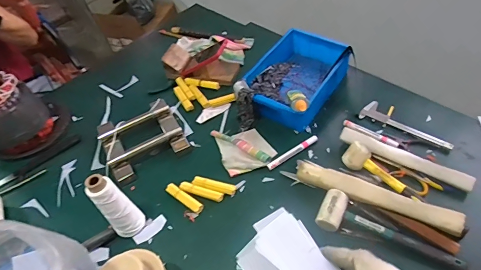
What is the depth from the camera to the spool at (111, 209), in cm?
68.0
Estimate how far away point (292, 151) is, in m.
0.830
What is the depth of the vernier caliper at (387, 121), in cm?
87.0
